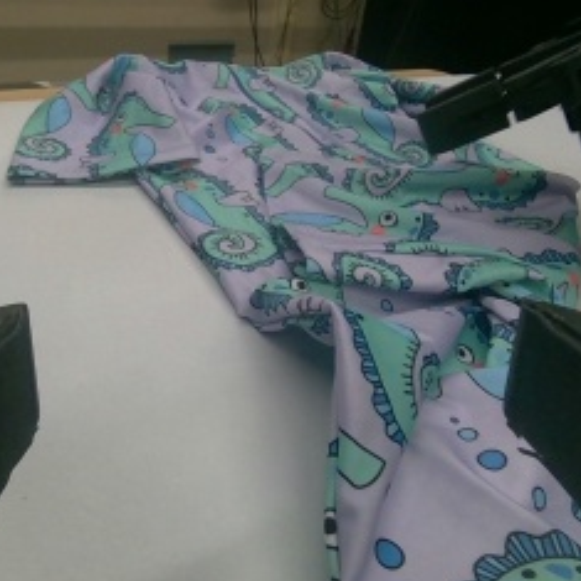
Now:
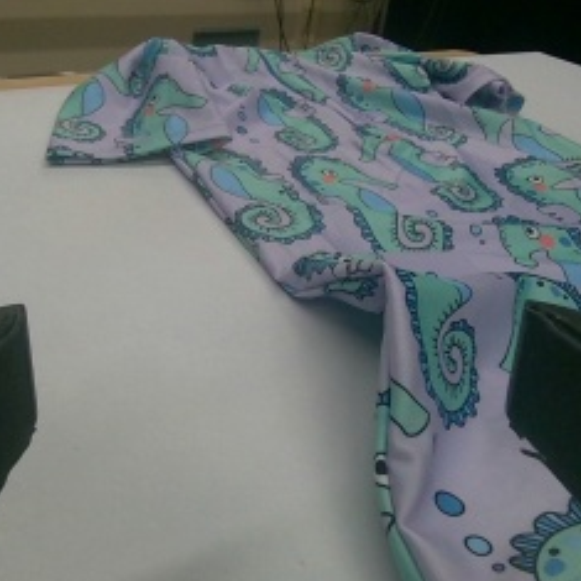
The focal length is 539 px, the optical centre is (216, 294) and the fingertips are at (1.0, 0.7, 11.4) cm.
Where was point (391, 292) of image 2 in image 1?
[340, 335]
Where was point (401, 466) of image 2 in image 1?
[349, 522]
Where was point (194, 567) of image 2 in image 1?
out of view
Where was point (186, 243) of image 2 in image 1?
[148, 269]
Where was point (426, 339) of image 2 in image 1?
[379, 381]
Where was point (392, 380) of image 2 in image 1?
[340, 430]
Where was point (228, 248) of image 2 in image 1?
[192, 274]
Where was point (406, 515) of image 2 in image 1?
[352, 578]
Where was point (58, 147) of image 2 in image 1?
[19, 166]
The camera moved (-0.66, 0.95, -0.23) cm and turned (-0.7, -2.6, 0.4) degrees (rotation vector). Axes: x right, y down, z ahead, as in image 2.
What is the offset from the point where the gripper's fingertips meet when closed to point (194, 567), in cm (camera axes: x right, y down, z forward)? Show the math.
In image 1: out of view, so can't triangulate
Estimated depth ≈ 13.5 cm
Right of the camera = (x − centre x) × depth ÷ focal length = (194 − 216) × 13.5 ÷ 539 = -0.6 cm
Down from the camera = (y − centre y) × depth ÷ focal length = (567 − 294) × 13.5 ÷ 539 = 6.8 cm
Offset = (right, down, depth) − fingertips = (-0.6, 6.8, 13.5) − (1.0, 0.7, 11.4) = (-1.6, 6.1, 2.1) cm
Between the fingers? no
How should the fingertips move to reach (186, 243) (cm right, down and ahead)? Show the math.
In image 1: (148, 269)
Lens distortion: small
With the camera's turn undone = (148, 269) rotated by (0.7, 2.6, -0.4) degrees = (172, 263)
Parallax in y = 263 − 243 = 20 px
Pixels from centre = 263 − 294 = -31 px
Depth = (focal length × move down − pixels from centre × move ahead) ÷ parallax = (539 × 0.95 − (-31) × (-0.23)) ÷ 20 = (512.05 − 7.13) ÷ 20 = 504.92 ÷ 20 = 25.2 cm
Right of the camera = (x − centre x) × depth ÷ focal length = (186 − 216) × 25.2 ÷ 539 = -1.4 cm
Down from the camera = (y − centre y) × depth ÷ focal length = (243 − 294) × 25.2 ÷ 539 = -2.4 cm
Offset = (right, down, depth) − fingertips = (-1.4, -2.4, 25.2) − (1.0, 0.7, 11.4) = (-2.4, -3.1, 13.8) cm
Between the fingers? no
